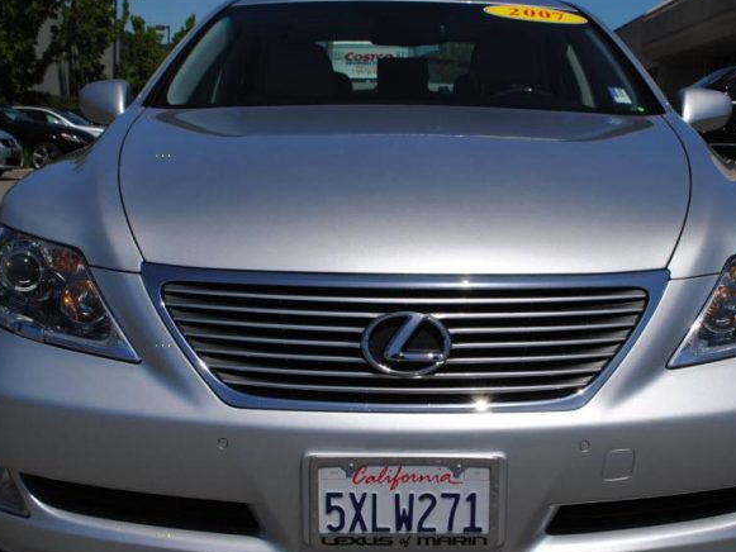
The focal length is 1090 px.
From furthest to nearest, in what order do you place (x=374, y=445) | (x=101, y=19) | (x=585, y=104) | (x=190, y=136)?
(x=101, y=19) > (x=585, y=104) > (x=190, y=136) > (x=374, y=445)

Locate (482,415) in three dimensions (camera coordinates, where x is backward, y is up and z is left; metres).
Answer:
(-2.01, -0.26, -0.21)

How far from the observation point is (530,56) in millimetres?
3700

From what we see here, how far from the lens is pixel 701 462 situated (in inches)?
80.6

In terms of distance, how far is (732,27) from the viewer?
30526mm

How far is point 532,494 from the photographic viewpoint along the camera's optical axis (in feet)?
6.58

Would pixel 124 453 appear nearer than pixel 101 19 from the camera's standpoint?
Yes

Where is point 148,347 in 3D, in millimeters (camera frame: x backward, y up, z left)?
(-2103, -137, 417)

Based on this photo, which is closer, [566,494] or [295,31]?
[566,494]

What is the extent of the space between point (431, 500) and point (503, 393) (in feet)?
0.79

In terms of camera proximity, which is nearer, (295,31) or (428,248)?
(428,248)

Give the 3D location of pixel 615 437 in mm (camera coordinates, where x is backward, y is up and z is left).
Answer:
(-2006, -299, -457)

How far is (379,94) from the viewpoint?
3381mm

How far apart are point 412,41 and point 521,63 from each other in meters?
0.38

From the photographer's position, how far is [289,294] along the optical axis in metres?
2.09

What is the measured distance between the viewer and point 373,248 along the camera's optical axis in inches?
82.4

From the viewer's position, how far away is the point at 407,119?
289 cm

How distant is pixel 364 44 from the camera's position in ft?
12.4

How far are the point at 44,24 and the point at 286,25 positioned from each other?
36.0 metres

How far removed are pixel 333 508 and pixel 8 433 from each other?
0.66 m

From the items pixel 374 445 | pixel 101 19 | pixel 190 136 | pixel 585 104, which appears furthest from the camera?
pixel 101 19

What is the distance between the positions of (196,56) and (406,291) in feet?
6.19

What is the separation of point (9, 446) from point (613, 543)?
3.89 feet
